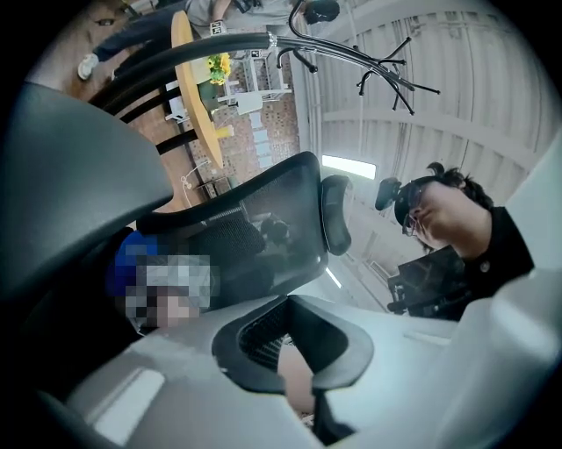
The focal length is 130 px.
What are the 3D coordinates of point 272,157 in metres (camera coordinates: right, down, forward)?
(-0.213, -1.310, 2.351)

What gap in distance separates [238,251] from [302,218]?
233 mm

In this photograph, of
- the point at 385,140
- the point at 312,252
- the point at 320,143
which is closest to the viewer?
the point at 312,252

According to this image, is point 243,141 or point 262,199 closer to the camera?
point 262,199

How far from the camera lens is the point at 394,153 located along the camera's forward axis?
1.33m

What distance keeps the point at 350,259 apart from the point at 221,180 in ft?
9.53

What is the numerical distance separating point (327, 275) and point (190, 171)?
417.2cm

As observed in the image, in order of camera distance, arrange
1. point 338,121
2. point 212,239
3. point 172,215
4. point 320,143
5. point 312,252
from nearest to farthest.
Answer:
point 172,215 < point 212,239 < point 312,252 < point 338,121 < point 320,143

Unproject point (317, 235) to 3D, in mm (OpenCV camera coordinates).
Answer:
(133, 37, 515)

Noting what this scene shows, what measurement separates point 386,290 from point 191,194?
3.44 m

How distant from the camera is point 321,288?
3694mm

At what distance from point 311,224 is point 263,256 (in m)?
0.21

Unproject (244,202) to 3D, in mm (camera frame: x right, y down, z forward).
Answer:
(-94, -58, 308)

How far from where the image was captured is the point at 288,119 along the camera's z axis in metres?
2.07

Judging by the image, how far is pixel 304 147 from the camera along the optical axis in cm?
240.4

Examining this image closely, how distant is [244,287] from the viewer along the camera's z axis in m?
0.39

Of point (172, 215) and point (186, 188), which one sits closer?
point (172, 215)

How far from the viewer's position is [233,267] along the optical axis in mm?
348

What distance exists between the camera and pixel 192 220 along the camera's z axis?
0.25m

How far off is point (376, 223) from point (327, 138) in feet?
5.95

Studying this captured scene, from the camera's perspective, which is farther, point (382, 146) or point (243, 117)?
point (243, 117)

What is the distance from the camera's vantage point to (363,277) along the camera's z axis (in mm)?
2307

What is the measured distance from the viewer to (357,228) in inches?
93.88
